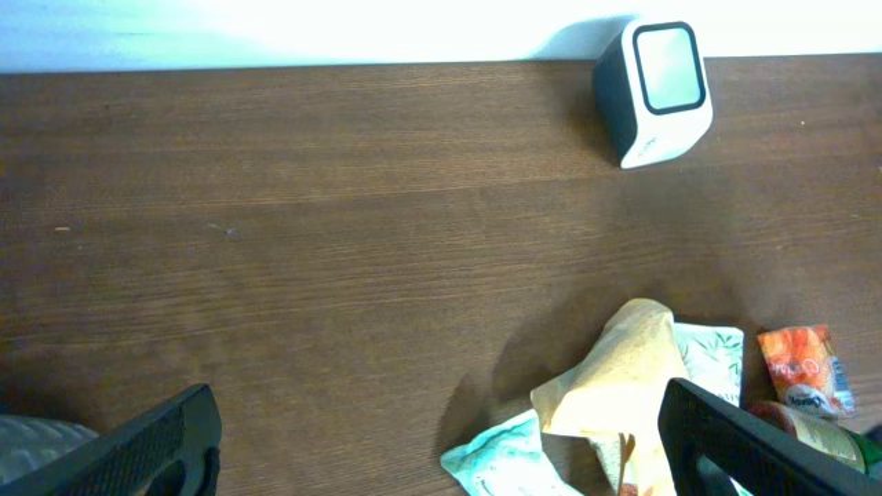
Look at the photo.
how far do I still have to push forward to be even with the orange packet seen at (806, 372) 9.2 in
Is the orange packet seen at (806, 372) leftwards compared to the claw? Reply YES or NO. NO
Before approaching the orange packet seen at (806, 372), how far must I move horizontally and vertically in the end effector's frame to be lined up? right: 12.7 in and down: 7.8 in
